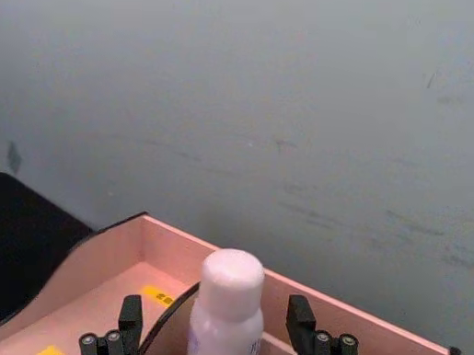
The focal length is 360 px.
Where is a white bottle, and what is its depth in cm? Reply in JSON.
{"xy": [225, 310], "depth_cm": 19.5}
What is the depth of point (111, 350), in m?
0.129
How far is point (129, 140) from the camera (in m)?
0.484
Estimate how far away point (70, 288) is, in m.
0.315
